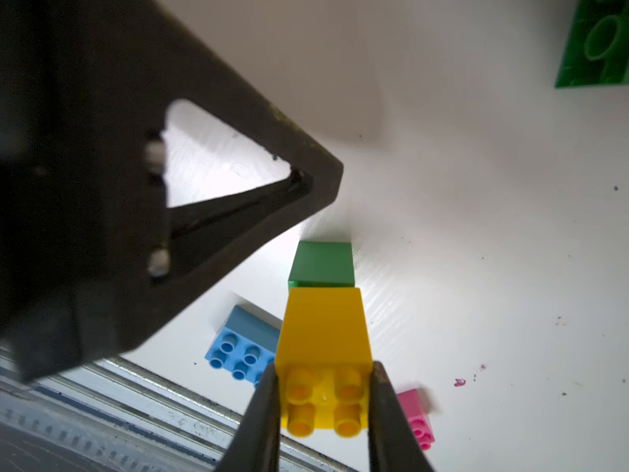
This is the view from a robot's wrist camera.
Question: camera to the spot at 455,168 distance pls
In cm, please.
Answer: 13.7 cm

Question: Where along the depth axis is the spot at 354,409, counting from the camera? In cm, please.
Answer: 8.6 cm

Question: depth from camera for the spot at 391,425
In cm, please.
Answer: 6.9 cm

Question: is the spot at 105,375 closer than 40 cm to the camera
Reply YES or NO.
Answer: YES

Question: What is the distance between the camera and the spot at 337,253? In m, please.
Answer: 0.145 m

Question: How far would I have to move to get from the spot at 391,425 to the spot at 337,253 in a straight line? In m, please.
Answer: 0.085 m

